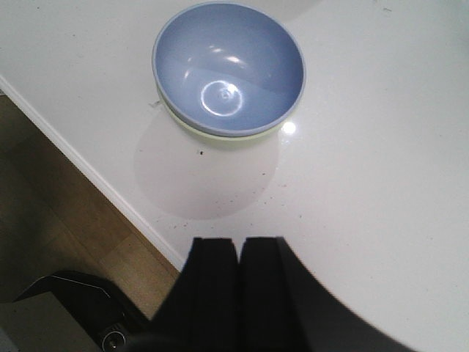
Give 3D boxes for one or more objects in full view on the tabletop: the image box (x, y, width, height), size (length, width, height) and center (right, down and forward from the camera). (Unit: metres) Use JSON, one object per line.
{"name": "blue bowl", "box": [152, 2, 153, 135], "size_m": [0.134, 0.126, 0.078], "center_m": [-0.008, -0.084, 0.344]}

